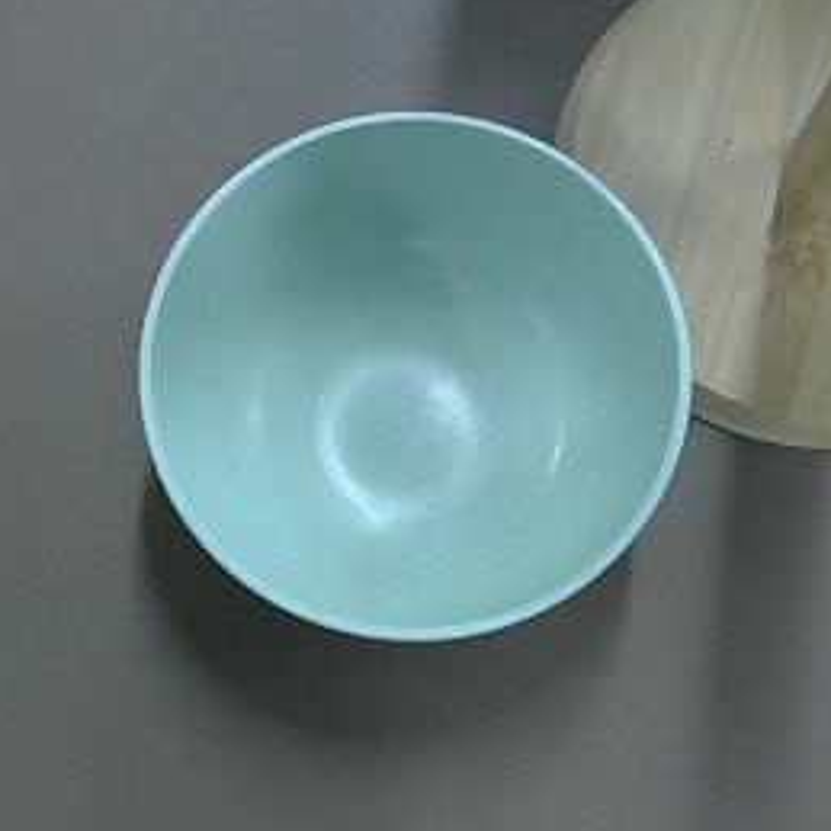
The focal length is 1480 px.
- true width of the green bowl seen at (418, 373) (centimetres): 13.4
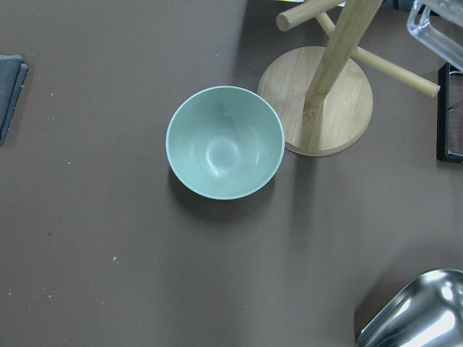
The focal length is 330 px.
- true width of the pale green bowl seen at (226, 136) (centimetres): 13.4
